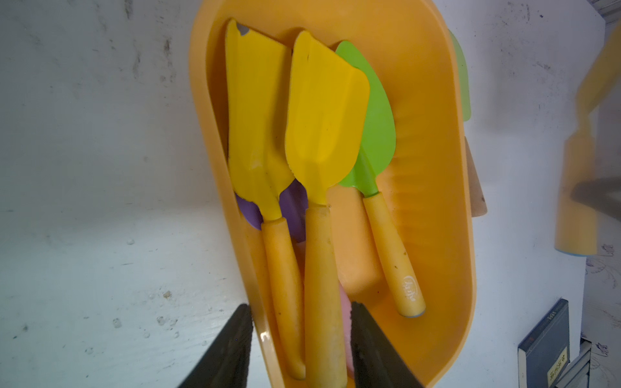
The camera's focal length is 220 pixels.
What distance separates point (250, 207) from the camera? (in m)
Roughly 0.135 meters from the viewpoint.
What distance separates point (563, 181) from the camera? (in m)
Roughly 0.407 meters from the viewpoint.
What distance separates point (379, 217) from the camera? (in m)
Roughly 0.188 meters from the viewpoint.
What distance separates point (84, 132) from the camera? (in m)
Roughly 0.117 meters from the viewpoint.
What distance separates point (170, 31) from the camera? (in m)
Roughly 0.131 meters from the viewpoint.
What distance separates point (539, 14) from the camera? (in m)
Roughly 0.333 meters from the viewpoint.
